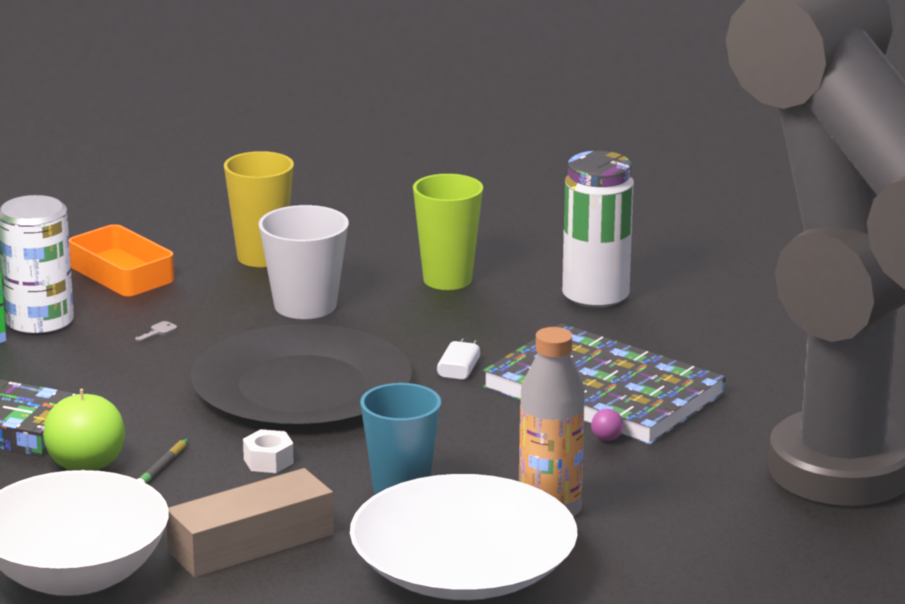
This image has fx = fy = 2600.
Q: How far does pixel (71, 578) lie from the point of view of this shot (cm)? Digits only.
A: 204
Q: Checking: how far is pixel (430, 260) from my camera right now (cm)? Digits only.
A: 260
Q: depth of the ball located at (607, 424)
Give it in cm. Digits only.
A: 231
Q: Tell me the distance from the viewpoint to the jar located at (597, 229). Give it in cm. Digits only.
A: 253
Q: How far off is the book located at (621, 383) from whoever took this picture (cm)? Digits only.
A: 239
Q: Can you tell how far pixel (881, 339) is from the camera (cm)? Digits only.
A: 218
